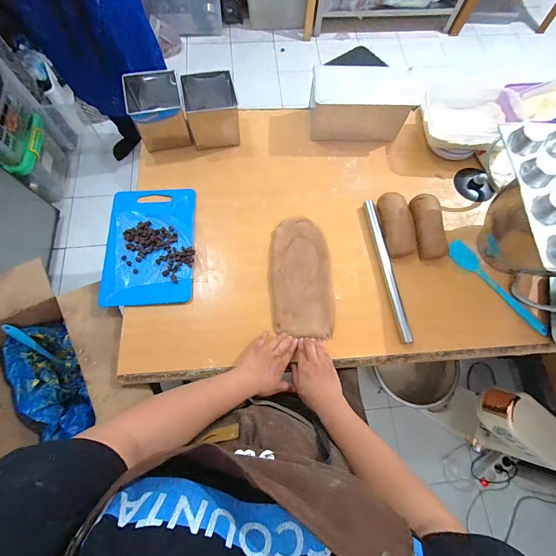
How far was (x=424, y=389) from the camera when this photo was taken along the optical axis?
1.10 metres

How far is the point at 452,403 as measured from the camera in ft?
3.77

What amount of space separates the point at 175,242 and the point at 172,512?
555 mm

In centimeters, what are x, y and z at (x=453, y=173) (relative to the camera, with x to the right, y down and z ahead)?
(45.8, -27.4, 74.8)

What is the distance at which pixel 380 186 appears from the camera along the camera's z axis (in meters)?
0.75

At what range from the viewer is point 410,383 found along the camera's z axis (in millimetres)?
1141

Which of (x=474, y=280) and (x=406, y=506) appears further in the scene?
(x=474, y=280)

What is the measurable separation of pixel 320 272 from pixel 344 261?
0.07 metres

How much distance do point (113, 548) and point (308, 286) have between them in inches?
20.31

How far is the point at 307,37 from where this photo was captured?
190.7 centimetres

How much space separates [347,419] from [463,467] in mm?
1062

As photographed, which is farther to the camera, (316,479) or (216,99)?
(216,99)

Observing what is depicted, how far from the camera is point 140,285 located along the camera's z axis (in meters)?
0.63

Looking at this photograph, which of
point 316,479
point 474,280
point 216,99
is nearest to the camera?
point 316,479

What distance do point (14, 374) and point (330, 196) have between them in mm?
859

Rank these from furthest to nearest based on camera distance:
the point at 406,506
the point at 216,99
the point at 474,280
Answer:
the point at 216,99 > the point at 474,280 > the point at 406,506

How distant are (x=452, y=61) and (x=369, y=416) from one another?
2.34 m

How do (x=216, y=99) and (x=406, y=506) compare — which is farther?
(x=216, y=99)

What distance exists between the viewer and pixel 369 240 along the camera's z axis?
26.91 inches

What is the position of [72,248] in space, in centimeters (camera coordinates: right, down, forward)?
(-100.6, -14.4, 139.9)

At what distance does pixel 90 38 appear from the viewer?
0.99 metres

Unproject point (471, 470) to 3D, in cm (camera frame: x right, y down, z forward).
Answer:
(76.2, 75.7, 112.6)

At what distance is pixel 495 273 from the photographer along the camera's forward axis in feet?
2.11
